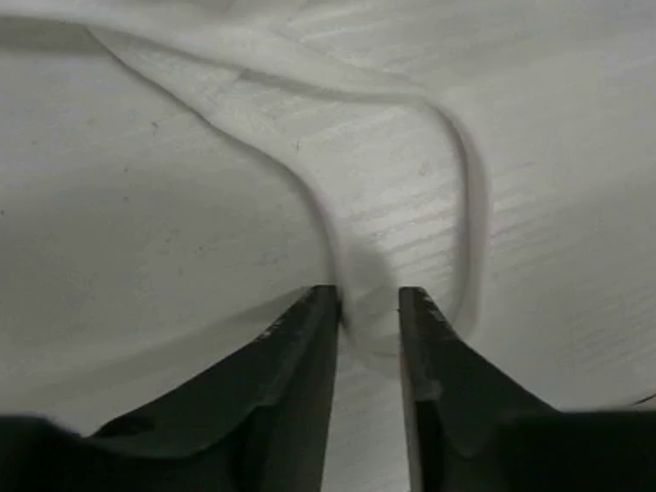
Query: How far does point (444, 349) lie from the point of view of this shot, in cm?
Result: I'd estimate 10.4 cm.
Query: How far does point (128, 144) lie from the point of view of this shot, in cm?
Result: I'd estimate 13.7 cm.
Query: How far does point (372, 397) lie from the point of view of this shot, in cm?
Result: I'd estimate 16.7 cm.
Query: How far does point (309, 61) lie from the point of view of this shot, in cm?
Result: I'd estimate 14.1 cm.
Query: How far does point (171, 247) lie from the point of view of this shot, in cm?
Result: I'd estimate 14.5 cm.
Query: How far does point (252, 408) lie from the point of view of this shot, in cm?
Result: I'd estimate 8.5 cm.
